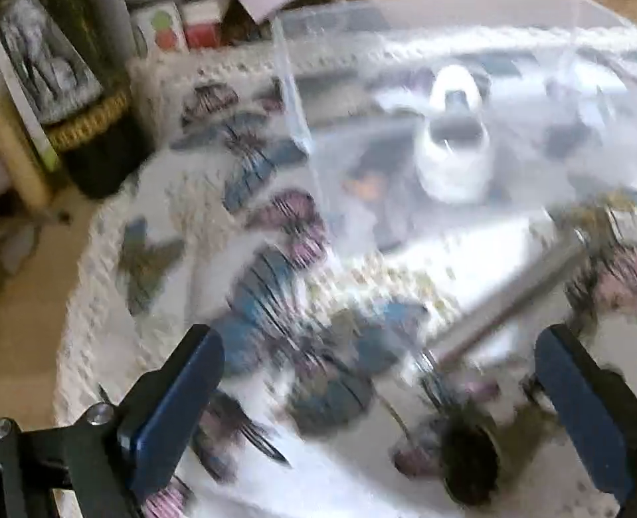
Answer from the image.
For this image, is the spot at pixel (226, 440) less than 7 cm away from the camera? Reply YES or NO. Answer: NO
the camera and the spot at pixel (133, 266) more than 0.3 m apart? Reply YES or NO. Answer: NO
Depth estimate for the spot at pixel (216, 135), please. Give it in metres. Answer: approximately 0.264 m
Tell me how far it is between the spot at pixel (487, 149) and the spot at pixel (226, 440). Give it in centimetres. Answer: approximately 15.5 cm
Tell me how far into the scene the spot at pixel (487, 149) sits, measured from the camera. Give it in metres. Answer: approximately 0.152 m
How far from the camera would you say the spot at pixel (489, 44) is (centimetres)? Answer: approximately 29.9 cm
